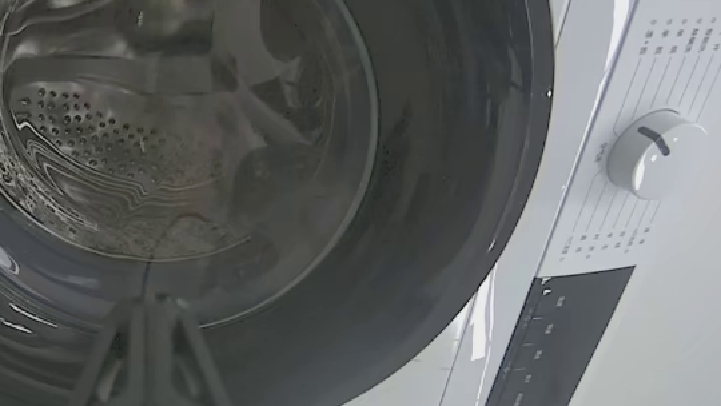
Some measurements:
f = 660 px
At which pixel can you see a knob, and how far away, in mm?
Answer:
(x=649, y=154), 509 millimeters
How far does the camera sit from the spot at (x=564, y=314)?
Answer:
583 millimeters
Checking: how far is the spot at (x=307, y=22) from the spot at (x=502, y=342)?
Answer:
303 millimeters
